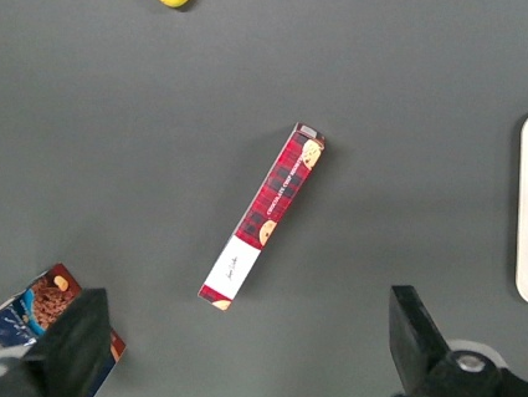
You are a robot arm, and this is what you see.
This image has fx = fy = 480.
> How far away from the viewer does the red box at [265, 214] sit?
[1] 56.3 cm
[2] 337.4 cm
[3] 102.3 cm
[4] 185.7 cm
[1]
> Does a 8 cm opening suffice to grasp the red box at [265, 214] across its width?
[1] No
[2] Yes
[2]
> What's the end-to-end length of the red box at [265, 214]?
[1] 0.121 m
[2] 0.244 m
[2]
